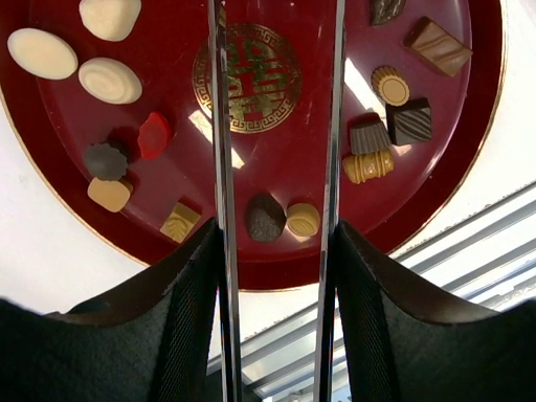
As the camera sees it, are both 'the gripper isn't right of the chocolate at pixel column 427, row 41' and 'the chocolate at pixel column 427, row 41 isn't left of the gripper' true? Return JSON. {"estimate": "yes"}
After a horizontal flip of the image, would the round gold emblem at pixel column 265, row 70 sit on the right side of the chocolate at pixel column 427, row 41? Return JSON. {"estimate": "yes"}
